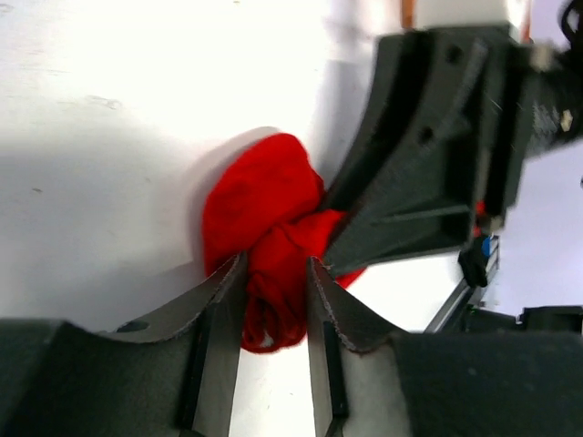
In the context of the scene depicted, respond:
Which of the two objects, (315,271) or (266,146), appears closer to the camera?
(315,271)

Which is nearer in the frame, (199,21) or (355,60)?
(199,21)

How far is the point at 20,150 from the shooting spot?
0.102 meters

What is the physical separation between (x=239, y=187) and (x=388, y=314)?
0.213m

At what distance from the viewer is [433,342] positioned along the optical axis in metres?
0.032

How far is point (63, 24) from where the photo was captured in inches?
4.24

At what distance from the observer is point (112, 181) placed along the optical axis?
122 millimetres

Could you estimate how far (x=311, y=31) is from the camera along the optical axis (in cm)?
20.2

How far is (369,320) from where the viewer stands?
0.268 feet

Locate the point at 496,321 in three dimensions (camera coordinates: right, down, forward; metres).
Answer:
(0.264, 0.130, 0.453)

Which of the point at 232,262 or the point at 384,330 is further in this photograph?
the point at 232,262

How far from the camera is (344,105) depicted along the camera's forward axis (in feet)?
0.770

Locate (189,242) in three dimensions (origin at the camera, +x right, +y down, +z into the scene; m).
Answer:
(-0.042, 0.009, 0.148)

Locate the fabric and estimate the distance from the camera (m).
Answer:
[273,264], 0.152 m

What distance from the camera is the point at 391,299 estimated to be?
0.312m

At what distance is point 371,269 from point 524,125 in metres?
0.150

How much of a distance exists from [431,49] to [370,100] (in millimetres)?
36

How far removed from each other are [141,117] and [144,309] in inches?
2.80
